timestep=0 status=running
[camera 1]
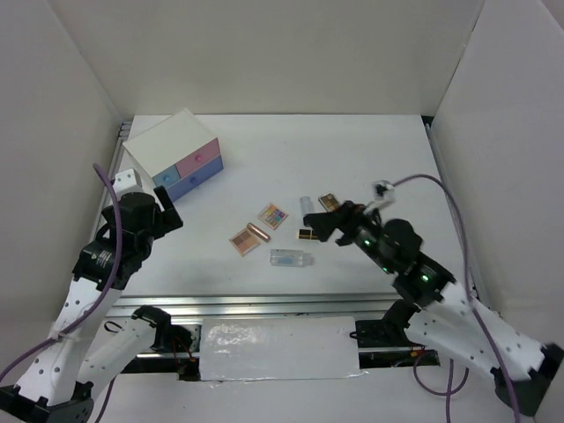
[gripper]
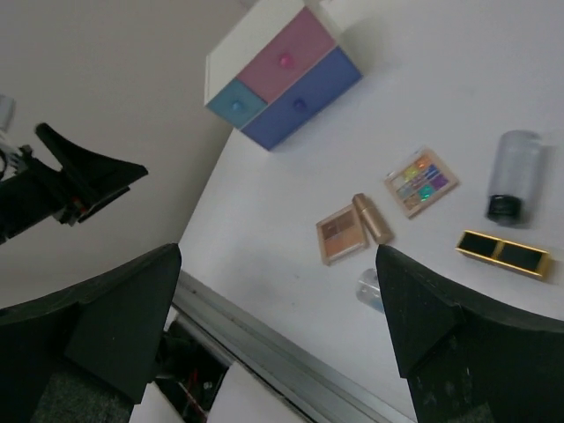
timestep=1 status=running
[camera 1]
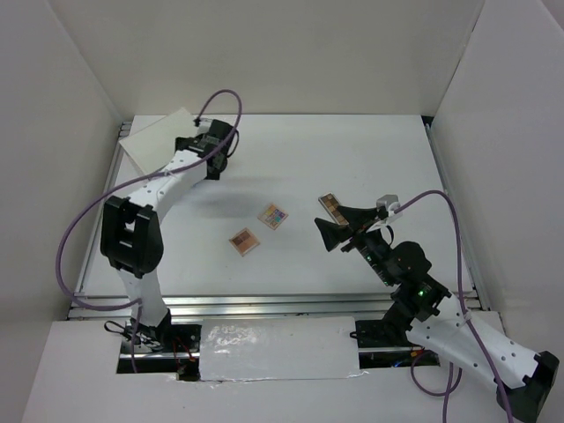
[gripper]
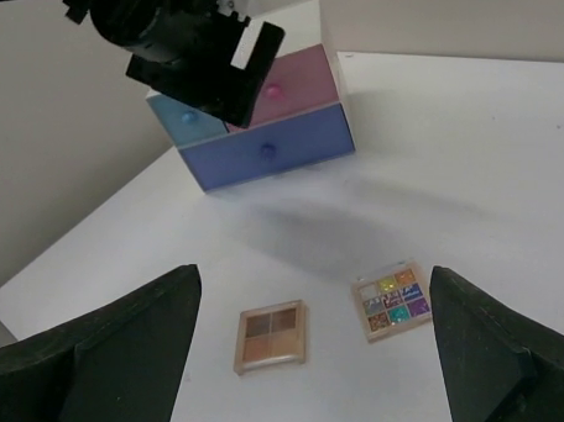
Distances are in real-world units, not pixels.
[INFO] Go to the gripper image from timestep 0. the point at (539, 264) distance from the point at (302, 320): 28.2 cm
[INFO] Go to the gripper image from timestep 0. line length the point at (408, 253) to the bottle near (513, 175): 13.5 cm
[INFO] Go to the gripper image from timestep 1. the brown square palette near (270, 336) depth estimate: 47.3 cm
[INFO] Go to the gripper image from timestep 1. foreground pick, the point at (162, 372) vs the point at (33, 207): The point at (162, 372)
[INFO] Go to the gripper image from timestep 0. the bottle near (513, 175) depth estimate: 33.1 cm
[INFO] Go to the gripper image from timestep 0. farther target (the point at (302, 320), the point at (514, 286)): The point at (302, 320)
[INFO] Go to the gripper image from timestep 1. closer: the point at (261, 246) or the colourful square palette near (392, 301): The colourful square palette near (392, 301)
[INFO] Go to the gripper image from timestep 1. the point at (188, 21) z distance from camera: 35.1 cm
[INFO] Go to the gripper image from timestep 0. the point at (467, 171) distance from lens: 39.2 cm
